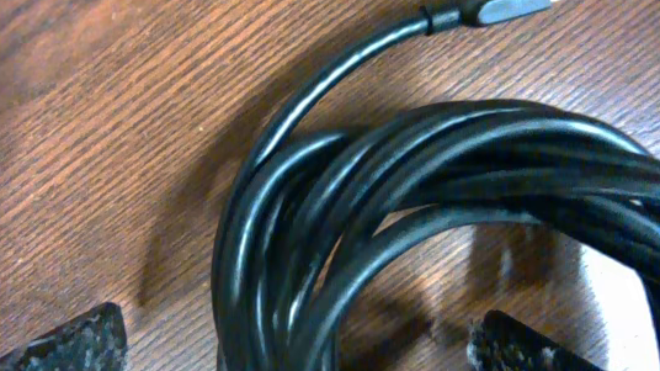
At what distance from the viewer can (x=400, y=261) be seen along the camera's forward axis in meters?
0.109

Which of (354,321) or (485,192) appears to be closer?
(485,192)

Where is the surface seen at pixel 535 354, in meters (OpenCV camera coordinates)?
(0.039, 0.032, 0.077)

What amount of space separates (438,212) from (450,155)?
1.1cm

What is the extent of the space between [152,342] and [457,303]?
3.31 inches

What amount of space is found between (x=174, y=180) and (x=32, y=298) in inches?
1.99

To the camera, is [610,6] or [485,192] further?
[610,6]

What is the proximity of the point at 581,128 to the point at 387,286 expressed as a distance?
2.32 inches

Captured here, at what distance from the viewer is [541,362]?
0.246 feet

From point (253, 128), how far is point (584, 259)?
9.7 centimetres

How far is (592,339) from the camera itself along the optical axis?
0.114 meters

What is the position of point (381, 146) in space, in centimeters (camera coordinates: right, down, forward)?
(1.1, -0.8, 8.5)

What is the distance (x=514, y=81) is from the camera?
10.9 centimetres

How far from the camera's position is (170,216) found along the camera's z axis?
0.105 metres

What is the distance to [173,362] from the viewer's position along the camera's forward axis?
4.20 inches

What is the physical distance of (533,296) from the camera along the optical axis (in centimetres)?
11.2

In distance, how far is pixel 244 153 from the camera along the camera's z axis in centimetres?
10.5

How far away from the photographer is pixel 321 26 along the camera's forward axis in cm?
10.5

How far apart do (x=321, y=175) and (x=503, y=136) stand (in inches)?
1.47

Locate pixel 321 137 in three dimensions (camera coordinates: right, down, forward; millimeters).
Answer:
(-2, -11, 92)

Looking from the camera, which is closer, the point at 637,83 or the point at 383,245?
the point at 383,245
